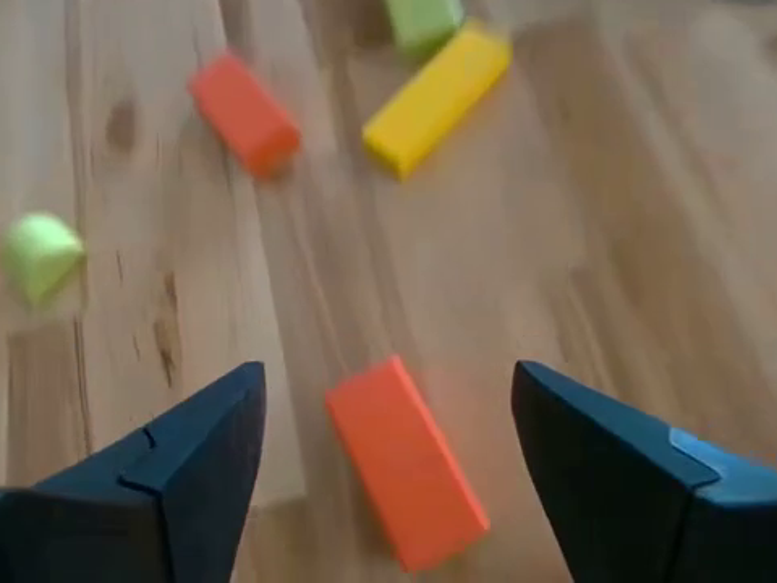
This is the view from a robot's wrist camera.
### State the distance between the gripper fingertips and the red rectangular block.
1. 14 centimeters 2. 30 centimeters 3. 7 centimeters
3

